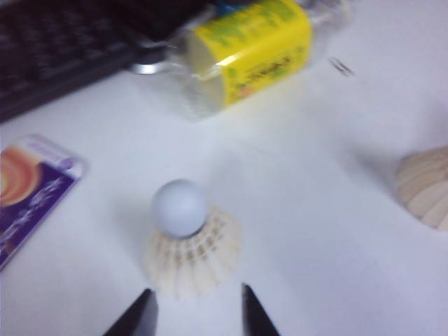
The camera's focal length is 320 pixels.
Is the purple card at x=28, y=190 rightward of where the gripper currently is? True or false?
false
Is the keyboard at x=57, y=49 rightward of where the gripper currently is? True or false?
false
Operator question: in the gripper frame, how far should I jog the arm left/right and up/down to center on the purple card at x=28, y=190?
0.140 m left, 0.048 m down.
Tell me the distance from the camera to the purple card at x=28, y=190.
About 0.234 m.
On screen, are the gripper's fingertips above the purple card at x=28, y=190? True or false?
False.
